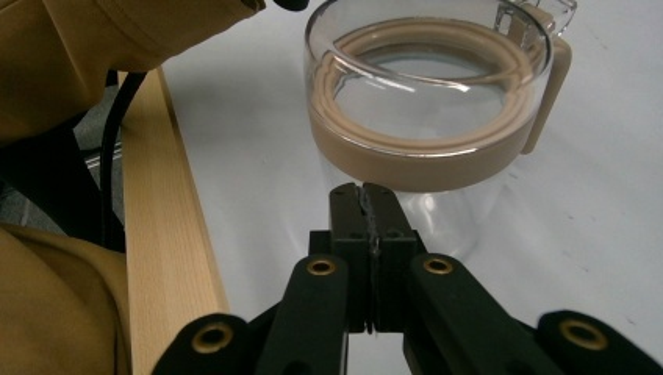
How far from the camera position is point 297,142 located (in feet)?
0.769

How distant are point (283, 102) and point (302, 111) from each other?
0.066ft

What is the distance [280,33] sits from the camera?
0.324 m

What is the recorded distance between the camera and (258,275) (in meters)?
0.179

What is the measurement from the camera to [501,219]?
183 mm

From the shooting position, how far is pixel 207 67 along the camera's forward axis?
0.987 feet

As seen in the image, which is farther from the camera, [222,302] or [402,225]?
[222,302]

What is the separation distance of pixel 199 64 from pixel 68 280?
0.653ft

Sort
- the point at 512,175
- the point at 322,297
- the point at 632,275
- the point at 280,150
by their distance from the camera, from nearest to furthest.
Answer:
the point at 322,297, the point at 632,275, the point at 512,175, the point at 280,150

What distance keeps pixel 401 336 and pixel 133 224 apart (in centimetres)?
18.4

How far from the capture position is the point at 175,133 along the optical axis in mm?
272

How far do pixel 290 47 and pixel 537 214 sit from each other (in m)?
0.240

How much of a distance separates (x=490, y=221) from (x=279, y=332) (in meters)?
0.160

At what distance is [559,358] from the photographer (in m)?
0.050

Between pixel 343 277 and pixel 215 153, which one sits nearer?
pixel 343 277

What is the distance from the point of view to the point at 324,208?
0.655 feet

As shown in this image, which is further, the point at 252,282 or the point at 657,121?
the point at 657,121

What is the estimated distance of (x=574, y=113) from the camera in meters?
0.222

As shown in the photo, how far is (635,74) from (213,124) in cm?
30.4

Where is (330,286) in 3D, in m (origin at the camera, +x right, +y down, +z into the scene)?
(0.000, 0.019, 0.064)

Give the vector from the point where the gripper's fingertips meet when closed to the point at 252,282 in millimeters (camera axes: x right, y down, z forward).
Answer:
(-50, 43, 65)

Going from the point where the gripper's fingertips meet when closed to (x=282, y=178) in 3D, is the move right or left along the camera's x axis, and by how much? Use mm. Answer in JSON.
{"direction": "left", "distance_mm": 40}

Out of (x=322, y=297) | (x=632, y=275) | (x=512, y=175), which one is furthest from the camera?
(x=512, y=175)

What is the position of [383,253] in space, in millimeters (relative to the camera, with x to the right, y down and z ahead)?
(12, 15, 75)

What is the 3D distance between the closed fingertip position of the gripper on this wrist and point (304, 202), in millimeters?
95

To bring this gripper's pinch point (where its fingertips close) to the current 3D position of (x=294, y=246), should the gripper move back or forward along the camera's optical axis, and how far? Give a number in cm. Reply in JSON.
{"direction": "forward", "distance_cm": 7.5}

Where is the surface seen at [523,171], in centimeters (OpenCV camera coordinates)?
(11.3, -0.9, 20.0)
